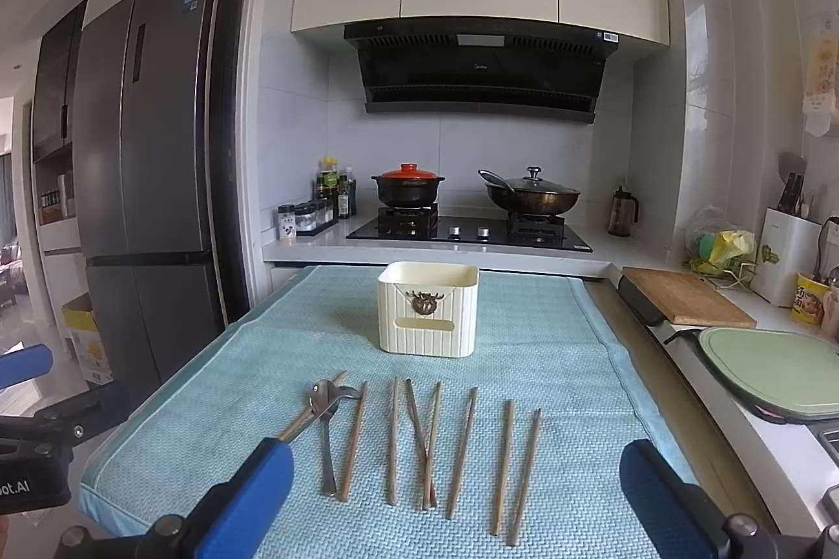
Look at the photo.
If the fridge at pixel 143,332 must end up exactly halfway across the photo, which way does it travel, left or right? right
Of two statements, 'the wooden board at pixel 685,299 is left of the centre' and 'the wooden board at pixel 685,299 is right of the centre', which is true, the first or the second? the second
